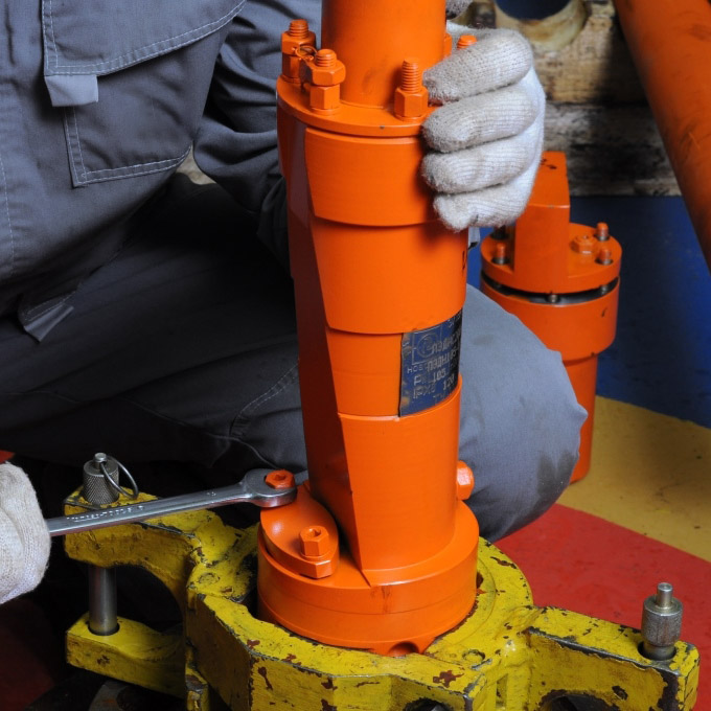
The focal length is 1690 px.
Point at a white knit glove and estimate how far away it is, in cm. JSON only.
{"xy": [483, 130], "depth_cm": 83.2}
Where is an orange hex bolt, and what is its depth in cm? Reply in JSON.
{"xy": [325, 82], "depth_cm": 82.0}
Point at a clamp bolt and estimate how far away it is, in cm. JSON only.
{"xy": [661, 623], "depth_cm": 88.2}
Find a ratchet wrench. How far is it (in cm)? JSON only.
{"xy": [177, 505], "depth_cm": 93.7}
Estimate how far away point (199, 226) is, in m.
1.245
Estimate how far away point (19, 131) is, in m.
1.074
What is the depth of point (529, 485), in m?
1.178
